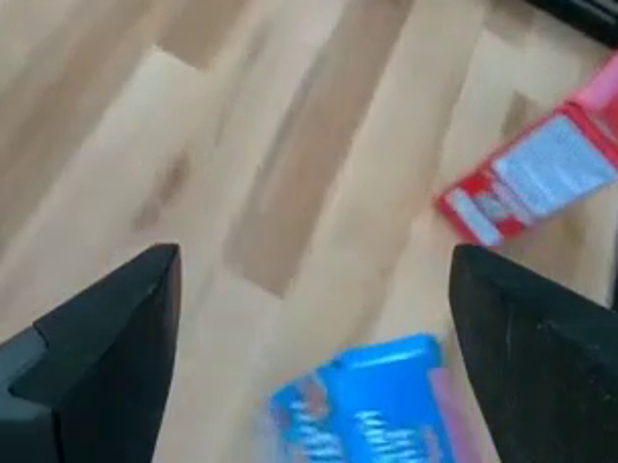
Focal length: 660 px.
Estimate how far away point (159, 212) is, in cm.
34.7
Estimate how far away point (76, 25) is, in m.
0.384
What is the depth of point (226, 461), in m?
0.302
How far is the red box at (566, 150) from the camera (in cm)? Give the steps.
True size ≈ 4.0 cm
Endpoints: (541, 119), (596, 187)
Apparent size = √((596 − 541)² + (187 − 119)²) = 87 px
Depth = focal length × true size ÷ apparent size = 660 × 4.0 ÷ 87 = 30.3 cm
